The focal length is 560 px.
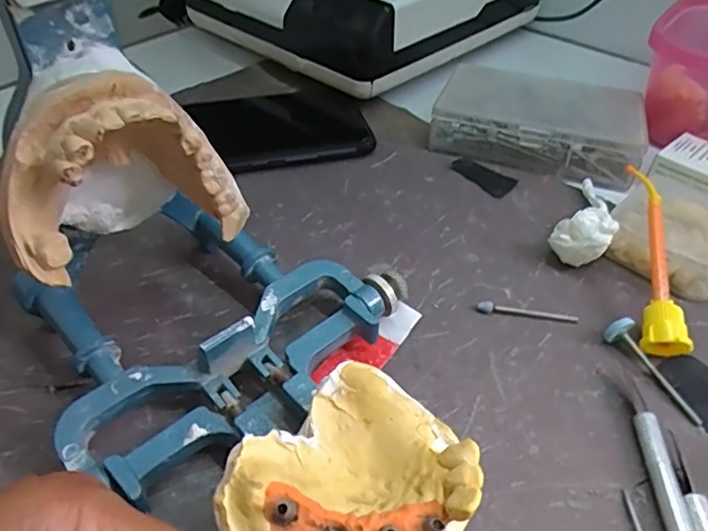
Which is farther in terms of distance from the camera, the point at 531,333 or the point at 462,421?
the point at 531,333

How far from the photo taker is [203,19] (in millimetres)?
427

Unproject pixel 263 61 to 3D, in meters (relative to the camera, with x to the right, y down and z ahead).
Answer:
(-0.065, -0.146, 0.405)

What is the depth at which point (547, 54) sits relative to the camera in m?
0.477

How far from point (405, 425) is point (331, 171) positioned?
0.192m

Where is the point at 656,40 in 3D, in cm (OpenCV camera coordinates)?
(17.5, -13.0, 32.7)

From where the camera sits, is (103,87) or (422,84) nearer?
(103,87)

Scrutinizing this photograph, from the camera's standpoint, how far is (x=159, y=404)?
209mm

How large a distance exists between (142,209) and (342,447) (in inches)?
4.40

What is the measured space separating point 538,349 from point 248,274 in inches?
4.86

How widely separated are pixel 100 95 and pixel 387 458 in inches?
5.10

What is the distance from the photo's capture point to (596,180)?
0.315 meters

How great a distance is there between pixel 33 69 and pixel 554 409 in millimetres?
207

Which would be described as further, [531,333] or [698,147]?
[698,147]

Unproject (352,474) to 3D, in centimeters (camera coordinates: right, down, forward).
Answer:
(0.0, 5.6, 15.3)

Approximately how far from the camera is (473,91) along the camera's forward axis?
0.340 metres

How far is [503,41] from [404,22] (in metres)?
0.138

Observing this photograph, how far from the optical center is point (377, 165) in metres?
0.326

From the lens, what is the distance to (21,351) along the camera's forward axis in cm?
22.7

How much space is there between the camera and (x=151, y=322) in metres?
0.239

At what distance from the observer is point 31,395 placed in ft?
0.697

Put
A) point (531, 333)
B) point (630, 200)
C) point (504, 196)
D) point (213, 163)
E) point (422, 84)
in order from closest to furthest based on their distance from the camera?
point (213, 163), point (531, 333), point (630, 200), point (504, 196), point (422, 84)

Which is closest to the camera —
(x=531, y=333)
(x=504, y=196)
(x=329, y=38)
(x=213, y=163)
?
(x=213, y=163)
